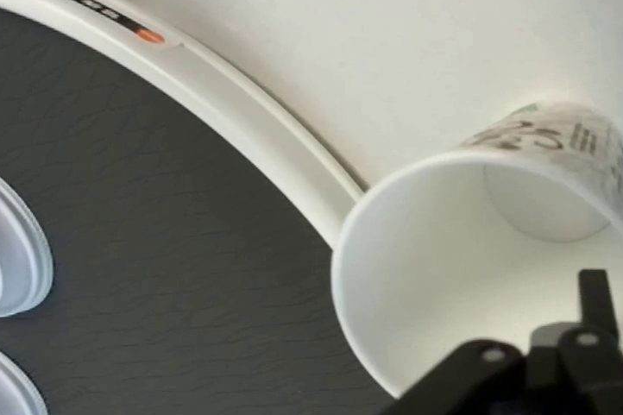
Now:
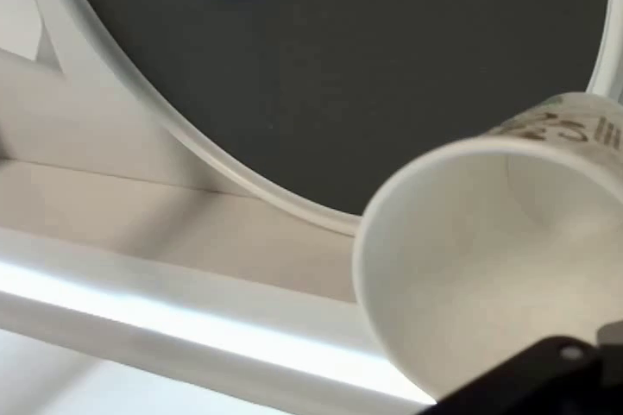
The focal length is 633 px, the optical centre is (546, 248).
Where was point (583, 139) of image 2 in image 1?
moved
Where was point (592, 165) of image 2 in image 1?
moved
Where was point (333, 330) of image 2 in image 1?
out of view
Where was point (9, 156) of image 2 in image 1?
out of view
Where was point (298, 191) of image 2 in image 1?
out of view
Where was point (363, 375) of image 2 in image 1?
out of view
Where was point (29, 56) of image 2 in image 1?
out of view
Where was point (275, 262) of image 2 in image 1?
out of view
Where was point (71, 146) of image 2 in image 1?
out of view
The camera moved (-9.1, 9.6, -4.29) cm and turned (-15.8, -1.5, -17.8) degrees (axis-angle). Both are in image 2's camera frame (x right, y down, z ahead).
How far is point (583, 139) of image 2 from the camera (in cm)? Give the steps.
In image 1: it moved, so can't triangulate
Depth by eye ~ 16.6 cm
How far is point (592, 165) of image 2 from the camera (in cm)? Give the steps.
In image 1: it moved, so can't triangulate
Depth by eye ~ 14.9 cm
